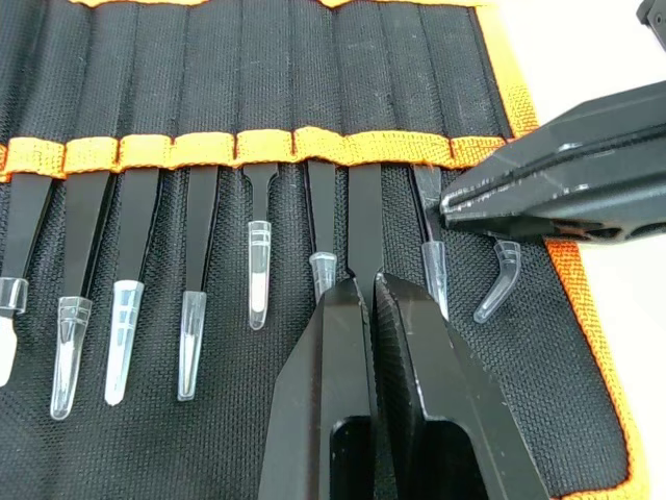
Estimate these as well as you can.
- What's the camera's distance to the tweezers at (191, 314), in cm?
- Approx. 10.0 centimetres.
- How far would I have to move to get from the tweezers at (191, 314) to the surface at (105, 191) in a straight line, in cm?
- Approx. 4.4 centimetres.
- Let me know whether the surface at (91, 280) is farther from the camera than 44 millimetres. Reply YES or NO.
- YES.
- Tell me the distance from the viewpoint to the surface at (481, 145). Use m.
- Approx. 0.123 metres.
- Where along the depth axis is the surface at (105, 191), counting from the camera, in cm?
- Approx. 11.1 centimetres.
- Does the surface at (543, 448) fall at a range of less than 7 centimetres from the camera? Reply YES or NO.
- NO.
